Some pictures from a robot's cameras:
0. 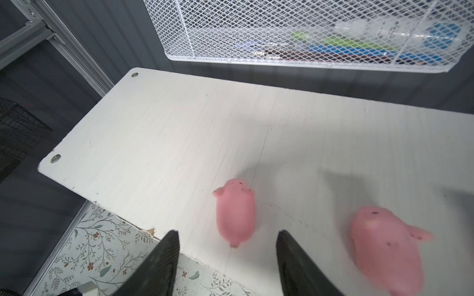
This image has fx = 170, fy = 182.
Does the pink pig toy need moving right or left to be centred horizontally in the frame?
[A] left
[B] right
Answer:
A
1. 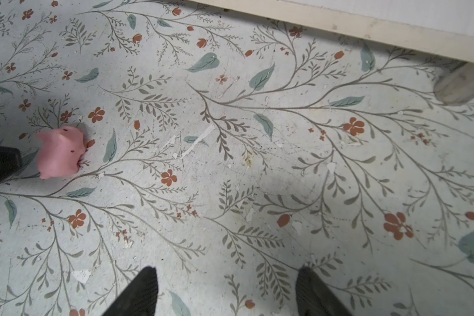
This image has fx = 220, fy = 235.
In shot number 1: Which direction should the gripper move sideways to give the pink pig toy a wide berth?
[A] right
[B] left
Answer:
A
